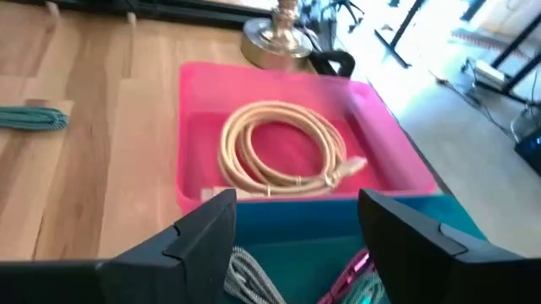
How far are the tips of the gripper jaws from the blue bin @ <299, 236>, in millimeters? No need to be exact. Just the number.
Answer: 171
Give the horizontal offset in the image from the fingertips to the pink bin @ <221, 87>. I need it in millimeters. No need to be exact.
Answer: left by 82
Guess how far the pink bin @ <221, 87> is from the lens. I need it in millimeters. No need to be exact. Just the number.
Answer: 355
